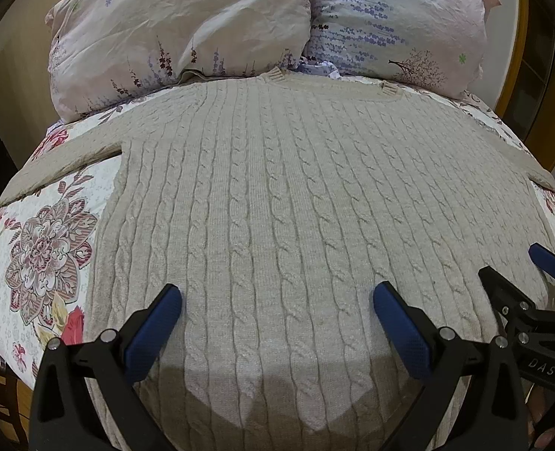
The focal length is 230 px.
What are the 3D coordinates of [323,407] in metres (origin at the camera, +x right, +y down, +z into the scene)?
(0.019, 0.078, 0.075)

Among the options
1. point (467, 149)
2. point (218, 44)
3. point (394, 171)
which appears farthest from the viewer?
point (218, 44)

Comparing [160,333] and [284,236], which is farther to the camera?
[284,236]

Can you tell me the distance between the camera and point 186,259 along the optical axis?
119 mm

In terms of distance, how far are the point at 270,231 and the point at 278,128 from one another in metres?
0.118

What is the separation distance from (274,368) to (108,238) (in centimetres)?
12.8

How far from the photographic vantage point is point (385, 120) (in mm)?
222

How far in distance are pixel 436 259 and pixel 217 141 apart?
0.195 meters

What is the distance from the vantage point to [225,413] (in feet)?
0.241

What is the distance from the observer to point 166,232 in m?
0.129

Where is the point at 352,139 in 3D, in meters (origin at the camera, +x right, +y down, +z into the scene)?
(0.068, -0.079, 0.193)

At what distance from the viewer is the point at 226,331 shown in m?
0.097

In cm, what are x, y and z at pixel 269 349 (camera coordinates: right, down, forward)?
(-0.4, 5.5, 9.2)

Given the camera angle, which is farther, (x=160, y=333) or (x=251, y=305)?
(x=251, y=305)

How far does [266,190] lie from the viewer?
15.4cm

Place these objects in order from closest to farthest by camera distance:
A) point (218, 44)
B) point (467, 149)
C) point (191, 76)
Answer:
point (467, 149) → point (218, 44) → point (191, 76)

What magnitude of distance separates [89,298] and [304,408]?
129mm

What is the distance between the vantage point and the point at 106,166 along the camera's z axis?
0.597 ft

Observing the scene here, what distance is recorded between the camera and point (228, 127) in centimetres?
20.8

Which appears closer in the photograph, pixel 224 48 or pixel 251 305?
pixel 251 305

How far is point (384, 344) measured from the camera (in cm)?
9.1

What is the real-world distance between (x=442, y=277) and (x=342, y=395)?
0.089m

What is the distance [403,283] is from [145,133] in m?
0.277
